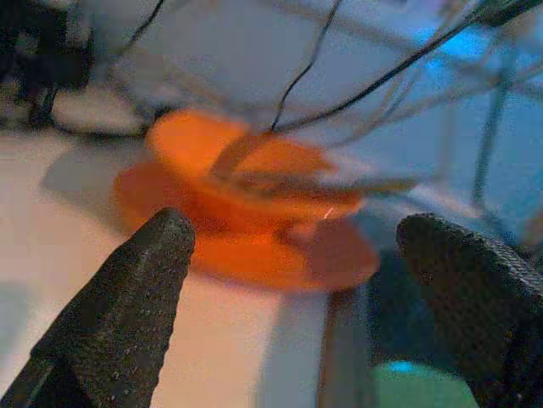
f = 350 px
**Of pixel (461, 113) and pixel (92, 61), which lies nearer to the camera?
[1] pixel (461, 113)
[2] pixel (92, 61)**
1

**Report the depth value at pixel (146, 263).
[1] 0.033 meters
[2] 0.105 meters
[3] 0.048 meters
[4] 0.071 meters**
4

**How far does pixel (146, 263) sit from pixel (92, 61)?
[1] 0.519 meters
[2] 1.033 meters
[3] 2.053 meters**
1

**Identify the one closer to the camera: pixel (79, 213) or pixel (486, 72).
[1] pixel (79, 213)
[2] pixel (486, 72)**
1

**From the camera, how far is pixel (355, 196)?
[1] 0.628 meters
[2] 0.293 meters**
2

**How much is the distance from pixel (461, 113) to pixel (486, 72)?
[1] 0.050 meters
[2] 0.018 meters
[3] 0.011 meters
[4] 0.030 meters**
1

